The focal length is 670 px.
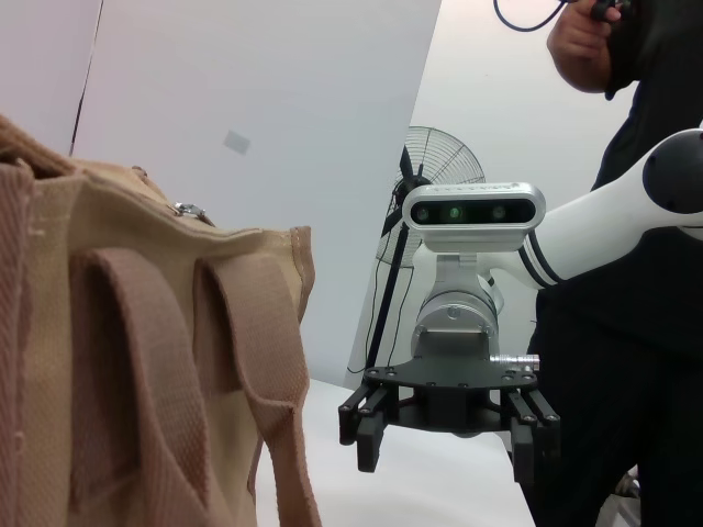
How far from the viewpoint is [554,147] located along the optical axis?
2419 mm

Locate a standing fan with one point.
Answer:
(434, 181)

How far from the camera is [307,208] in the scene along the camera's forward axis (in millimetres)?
841

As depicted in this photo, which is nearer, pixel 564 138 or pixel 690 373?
pixel 690 373

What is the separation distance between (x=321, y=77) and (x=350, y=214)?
171 millimetres

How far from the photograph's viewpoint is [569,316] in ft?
3.345

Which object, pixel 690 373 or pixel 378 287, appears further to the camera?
pixel 378 287

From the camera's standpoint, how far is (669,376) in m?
0.940

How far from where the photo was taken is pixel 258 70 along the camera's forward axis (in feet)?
2.672

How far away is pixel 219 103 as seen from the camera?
82.3 cm

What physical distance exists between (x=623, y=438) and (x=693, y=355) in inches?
6.64

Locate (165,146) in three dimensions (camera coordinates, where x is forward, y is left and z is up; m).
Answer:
(0.833, 0.222, 0.149)

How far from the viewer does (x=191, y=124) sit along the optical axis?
2.717 ft

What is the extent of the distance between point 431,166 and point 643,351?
160.7 cm

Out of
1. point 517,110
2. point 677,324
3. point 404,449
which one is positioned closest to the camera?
point 404,449

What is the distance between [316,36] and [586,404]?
25.37 inches

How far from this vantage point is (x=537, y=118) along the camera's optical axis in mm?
2404

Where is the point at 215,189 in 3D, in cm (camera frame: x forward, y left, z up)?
(83.9, 16.1, 9.7)
